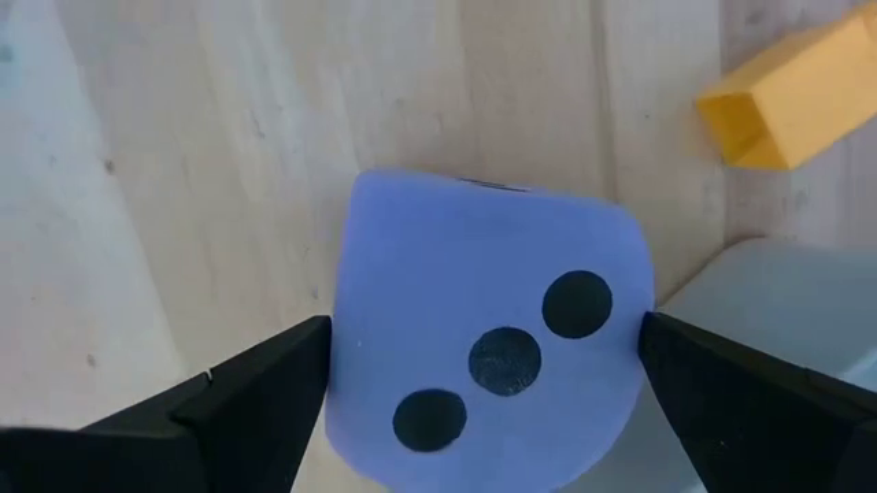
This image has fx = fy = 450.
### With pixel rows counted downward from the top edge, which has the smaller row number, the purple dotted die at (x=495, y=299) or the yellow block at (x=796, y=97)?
The yellow block

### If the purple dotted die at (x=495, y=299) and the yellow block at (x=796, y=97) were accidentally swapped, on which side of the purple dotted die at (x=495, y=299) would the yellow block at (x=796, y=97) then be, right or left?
Left

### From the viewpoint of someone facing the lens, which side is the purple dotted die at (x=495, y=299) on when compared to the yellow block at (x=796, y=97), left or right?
Right

